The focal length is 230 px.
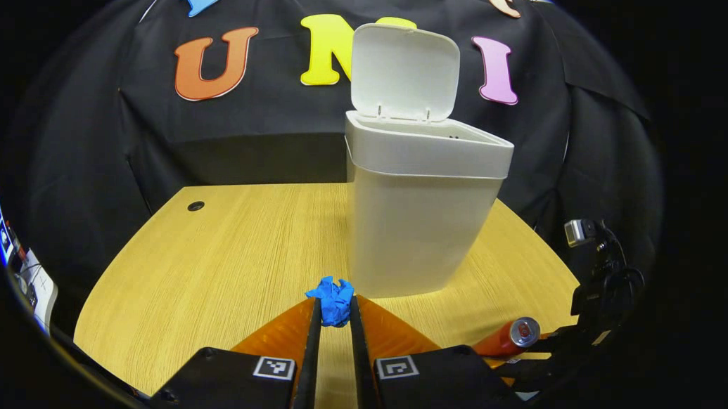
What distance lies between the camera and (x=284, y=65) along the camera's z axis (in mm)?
473

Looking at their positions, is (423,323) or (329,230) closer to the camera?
(423,323)

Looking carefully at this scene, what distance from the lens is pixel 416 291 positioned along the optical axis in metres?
0.342

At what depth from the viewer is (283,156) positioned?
2.024 feet

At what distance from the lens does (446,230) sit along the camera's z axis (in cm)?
27.6

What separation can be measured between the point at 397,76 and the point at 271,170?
0.482 meters

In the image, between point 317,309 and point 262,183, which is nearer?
point 317,309

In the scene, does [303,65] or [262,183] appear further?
[262,183]

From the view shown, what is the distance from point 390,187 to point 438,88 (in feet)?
0.827

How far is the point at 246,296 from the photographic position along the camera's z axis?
0.312 metres

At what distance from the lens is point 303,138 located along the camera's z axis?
0.596m

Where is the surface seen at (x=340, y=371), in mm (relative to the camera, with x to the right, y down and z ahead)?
(-22, 248, 217)

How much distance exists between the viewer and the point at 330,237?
1.597 ft

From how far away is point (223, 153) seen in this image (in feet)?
1.868

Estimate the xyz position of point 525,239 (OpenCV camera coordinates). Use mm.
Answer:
(449, 104, 499)

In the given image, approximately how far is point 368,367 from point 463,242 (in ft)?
0.864

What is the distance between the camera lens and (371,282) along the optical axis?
12.47 inches

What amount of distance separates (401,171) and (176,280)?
1.452ft

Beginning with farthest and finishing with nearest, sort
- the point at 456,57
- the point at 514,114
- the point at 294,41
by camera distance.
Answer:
the point at 514,114 → the point at 294,41 → the point at 456,57

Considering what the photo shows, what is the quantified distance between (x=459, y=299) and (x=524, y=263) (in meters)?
0.230

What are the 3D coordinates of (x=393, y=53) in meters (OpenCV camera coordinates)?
(0.056, -0.276, 0.284)

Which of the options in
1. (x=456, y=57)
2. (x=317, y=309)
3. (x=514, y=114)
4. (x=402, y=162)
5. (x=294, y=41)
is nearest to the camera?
(x=317, y=309)

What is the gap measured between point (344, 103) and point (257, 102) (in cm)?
24.5
